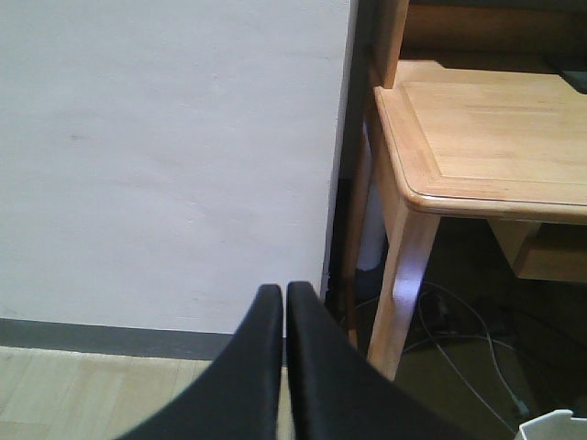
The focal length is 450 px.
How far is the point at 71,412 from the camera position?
1048 millimetres

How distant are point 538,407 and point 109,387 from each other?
3.382 ft

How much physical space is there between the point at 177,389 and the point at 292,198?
1.918 ft

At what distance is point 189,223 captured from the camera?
0.91 metres

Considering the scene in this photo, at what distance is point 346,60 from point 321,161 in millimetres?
182

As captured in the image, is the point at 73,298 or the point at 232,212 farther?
the point at 73,298

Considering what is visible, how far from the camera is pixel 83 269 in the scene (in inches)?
39.58

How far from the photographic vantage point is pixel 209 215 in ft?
2.94

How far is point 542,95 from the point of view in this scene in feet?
2.33

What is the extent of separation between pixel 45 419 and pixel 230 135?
79.1 centimetres

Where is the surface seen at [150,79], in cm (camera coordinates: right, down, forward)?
(-21.3, -19.7, 73.8)

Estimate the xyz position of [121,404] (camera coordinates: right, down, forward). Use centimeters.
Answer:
(-37.5, 47.4, 106.6)

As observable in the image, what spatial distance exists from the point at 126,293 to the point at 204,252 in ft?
0.79

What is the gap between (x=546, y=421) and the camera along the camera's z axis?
1.895ft

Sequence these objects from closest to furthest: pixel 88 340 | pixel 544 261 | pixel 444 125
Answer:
pixel 544 261
pixel 444 125
pixel 88 340

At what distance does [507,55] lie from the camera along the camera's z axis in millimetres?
871

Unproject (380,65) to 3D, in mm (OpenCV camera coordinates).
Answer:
(162, -227, 761)

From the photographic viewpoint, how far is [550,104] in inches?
27.02

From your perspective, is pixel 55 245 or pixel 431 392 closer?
pixel 55 245

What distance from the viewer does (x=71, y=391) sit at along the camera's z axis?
3.578ft

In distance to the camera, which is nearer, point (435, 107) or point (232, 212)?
point (435, 107)

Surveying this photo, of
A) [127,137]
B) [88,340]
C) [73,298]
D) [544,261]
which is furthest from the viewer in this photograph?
[88,340]

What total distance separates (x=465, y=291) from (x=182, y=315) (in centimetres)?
85.9
